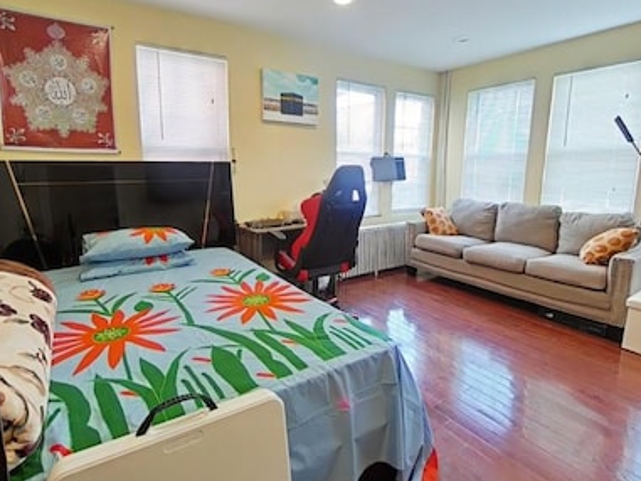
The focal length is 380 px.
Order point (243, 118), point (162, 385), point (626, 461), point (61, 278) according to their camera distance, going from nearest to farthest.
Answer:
point (162, 385) < point (626, 461) < point (61, 278) < point (243, 118)

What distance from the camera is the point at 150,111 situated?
113 inches

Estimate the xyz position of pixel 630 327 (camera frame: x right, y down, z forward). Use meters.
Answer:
(2.12, 0.59, 2.82)

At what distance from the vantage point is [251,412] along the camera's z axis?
1.08 meters

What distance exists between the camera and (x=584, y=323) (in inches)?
128

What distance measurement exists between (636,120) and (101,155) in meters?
4.55

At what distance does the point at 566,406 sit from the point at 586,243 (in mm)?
1873

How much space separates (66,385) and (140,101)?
90.8 inches

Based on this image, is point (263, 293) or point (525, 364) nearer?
point (263, 293)

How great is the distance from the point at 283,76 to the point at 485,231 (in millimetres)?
2733

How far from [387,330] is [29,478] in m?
2.50

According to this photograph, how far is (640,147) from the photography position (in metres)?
3.52

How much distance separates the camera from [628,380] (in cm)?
247

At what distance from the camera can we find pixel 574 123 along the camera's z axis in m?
3.91

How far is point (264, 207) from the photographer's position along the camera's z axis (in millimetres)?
3683

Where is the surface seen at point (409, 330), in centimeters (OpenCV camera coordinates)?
(68, 70, 308)

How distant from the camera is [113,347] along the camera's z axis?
4.87ft

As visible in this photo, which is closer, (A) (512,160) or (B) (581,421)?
(B) (581,421)

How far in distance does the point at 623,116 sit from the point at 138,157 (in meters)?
4.28

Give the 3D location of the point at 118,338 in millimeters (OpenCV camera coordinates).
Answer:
(-855, 409, 1557)

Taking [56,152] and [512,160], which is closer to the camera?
[56,152]

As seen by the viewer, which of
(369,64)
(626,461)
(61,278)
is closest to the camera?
(626,461)

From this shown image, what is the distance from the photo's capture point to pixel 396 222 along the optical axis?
4.80 m
